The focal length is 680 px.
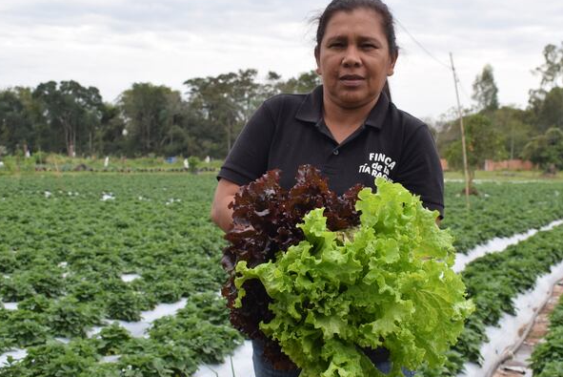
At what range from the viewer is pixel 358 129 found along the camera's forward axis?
2.32 metres

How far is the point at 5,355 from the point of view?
217 inches

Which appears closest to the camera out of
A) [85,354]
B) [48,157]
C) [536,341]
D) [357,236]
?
[357,236]

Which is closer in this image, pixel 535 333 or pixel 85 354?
pixel 85 354

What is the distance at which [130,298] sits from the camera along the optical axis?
275 inches

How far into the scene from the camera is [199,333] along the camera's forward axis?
228 inches

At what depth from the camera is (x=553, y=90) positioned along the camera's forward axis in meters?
70.0

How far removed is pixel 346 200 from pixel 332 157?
1.19ft

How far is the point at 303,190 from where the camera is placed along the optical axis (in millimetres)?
1960

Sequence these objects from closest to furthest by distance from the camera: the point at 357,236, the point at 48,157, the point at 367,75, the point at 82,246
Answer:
the point at 357,236, the point at 367,75, the point at 82,246, the point at 48,157

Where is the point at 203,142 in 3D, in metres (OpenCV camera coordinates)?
(-7.12, -4.17, 62.74)

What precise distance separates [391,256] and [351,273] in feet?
0.38

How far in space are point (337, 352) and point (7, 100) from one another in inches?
2649

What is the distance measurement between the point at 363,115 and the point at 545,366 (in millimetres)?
4458

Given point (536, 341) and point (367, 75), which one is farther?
point (536, 341)

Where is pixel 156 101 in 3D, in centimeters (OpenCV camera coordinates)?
(-1129, -785, 6250)

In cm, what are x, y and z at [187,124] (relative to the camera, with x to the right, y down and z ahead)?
(-867, -587, 6335)

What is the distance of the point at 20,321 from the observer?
597cm

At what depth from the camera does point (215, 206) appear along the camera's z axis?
2.33 m

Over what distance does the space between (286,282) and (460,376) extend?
4.47 m

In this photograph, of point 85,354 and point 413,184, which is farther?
point 85,354

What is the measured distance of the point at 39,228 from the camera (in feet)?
42.0

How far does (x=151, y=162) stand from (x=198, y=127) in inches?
428
